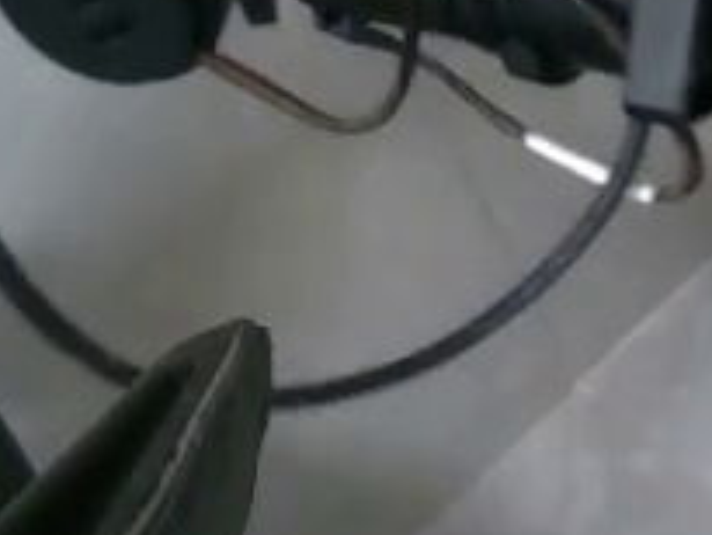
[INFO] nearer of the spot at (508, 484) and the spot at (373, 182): The spot at (373, 182).
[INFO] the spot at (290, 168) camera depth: 82 cm.
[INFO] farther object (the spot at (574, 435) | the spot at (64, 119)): The spot at (574, 435).
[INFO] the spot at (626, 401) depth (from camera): 101 cm.
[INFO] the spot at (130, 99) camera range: 76 cm.
